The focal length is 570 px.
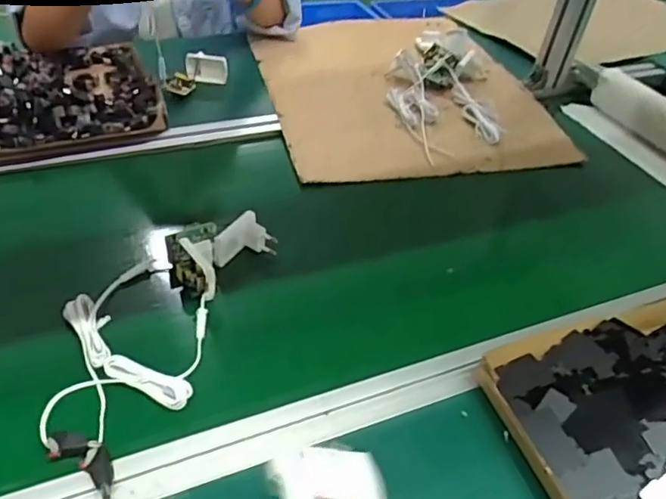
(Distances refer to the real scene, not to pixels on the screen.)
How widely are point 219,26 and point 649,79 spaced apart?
2.762 feet

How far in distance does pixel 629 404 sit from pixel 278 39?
85.0 cm

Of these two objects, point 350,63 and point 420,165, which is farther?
point 350,63

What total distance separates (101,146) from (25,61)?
0.538ft

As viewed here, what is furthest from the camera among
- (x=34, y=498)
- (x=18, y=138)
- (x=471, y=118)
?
(x=471, y=118)

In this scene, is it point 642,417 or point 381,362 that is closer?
point 642,417

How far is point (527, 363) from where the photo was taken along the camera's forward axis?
508 millimetres

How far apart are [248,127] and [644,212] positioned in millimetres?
600

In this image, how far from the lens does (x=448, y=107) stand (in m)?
0.899

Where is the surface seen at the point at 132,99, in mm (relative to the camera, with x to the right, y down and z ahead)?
(-279, -209, 789)

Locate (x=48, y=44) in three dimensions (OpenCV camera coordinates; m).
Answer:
(-0.431, -0.311, 0.862)

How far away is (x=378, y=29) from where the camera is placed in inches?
42.90

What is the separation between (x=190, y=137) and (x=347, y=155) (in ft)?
0.701

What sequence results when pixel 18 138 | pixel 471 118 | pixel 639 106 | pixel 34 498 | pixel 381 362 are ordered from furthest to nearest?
pixel 381 362 → pixel 639 106 → pixel 471 118 → pixel 18 138 → pixel 34 498

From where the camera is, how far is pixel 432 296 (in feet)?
4.167

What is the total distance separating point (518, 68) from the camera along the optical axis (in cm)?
102.4

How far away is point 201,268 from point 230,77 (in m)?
0.479

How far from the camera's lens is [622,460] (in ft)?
1.435

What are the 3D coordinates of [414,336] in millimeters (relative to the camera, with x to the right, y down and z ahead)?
(190, 202, 1323)

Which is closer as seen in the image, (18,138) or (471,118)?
(18,138)

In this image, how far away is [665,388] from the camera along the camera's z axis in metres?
0.452

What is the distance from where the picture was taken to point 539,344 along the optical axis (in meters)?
0.520

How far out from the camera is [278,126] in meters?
0.801
